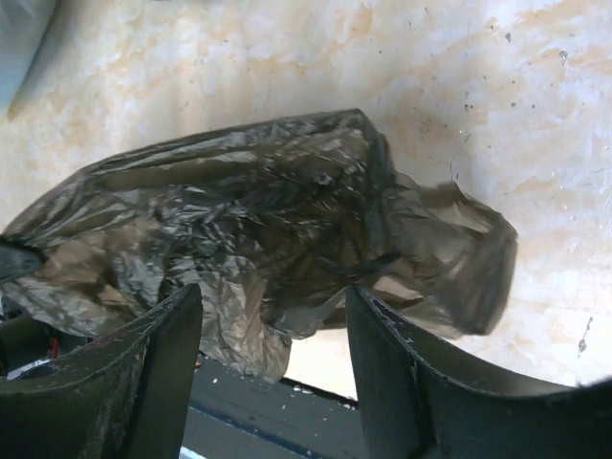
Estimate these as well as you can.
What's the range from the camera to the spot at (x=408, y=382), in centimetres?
Roughly 7.9 centimetres.
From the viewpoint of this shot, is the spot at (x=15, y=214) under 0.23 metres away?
No.
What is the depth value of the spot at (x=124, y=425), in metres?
Roughly 0.073 metres.
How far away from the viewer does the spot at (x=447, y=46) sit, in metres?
Roughly 0.252 metres.
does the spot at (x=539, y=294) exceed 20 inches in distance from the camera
No.
